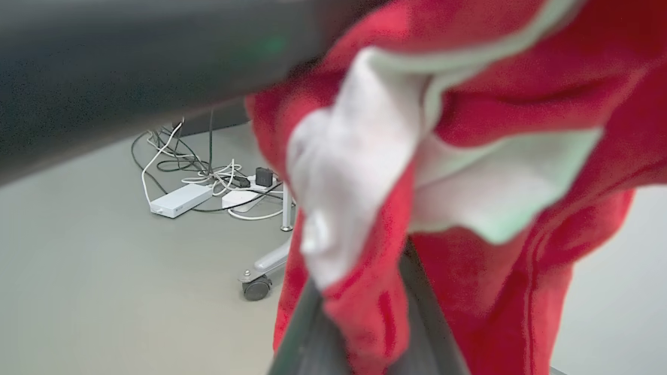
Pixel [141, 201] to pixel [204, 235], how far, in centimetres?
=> 32.1 cm
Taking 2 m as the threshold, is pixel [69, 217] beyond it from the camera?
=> no
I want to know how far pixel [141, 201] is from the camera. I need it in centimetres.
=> 128.0 cm
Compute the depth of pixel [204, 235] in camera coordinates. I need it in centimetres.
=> 111.4 cm
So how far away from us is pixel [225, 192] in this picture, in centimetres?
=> 135.1 cm
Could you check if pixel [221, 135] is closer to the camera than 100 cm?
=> no
